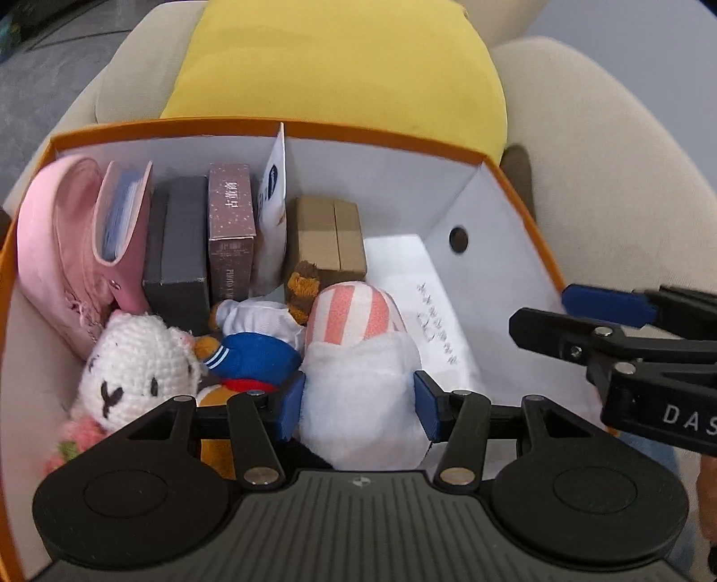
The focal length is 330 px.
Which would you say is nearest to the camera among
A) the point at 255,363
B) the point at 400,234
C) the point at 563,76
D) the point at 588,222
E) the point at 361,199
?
the point at 255,363

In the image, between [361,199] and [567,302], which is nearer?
[567,302]

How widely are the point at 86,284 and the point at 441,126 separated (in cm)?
34.3

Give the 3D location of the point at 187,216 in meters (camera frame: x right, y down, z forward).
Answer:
(-0.092, -0.043, 0.160)

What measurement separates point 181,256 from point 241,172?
5.9 cm

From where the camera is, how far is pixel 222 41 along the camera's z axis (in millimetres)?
241

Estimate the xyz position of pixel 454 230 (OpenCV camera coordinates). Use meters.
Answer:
(0.079, -0.056, 0.270)

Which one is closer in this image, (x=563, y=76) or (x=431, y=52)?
(x=431, y=52)

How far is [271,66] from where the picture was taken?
0.836 feet

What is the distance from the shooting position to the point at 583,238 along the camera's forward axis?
0.330 m

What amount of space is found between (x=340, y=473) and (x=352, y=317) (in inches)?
3.98

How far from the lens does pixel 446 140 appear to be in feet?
1.069

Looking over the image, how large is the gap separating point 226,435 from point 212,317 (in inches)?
4.00

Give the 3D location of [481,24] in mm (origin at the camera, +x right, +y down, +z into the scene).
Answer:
(595, -1336, 1154)

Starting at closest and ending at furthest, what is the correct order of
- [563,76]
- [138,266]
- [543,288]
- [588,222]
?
[138,266] < [543,288] < [588,222] < [563,76]

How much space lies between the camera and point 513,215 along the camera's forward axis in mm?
218

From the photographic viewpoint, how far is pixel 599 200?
1.049 ft

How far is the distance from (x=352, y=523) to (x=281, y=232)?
0.493 ft

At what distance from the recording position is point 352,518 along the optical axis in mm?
49

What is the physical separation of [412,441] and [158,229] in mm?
162

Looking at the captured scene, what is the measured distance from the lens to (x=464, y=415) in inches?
3.40

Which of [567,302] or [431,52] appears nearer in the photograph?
[567,302]

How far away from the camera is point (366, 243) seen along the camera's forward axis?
0.853 feet
